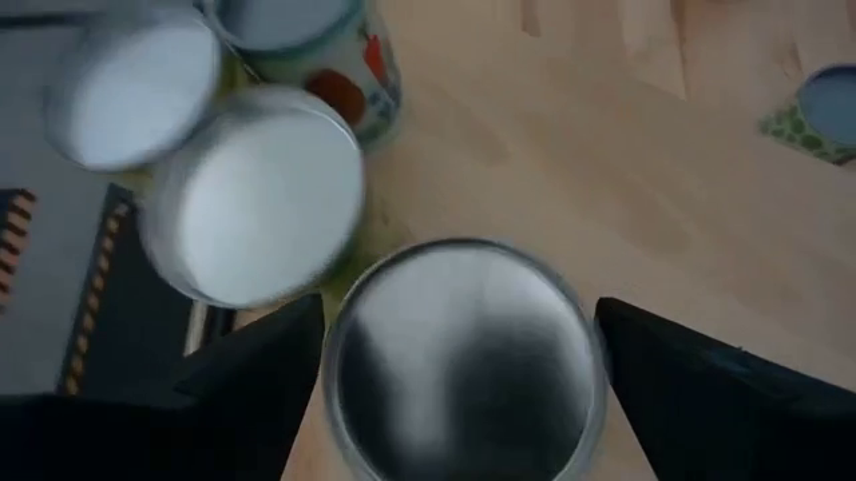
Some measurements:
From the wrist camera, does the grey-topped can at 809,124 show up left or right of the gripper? Easy: right.
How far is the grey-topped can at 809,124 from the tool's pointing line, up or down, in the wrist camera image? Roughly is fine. It's 32 millimeters up.
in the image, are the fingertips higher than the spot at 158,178 No.
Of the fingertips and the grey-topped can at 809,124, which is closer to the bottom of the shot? The fingertips are closer to the bottom edge than the grey-topped can at 809,124.
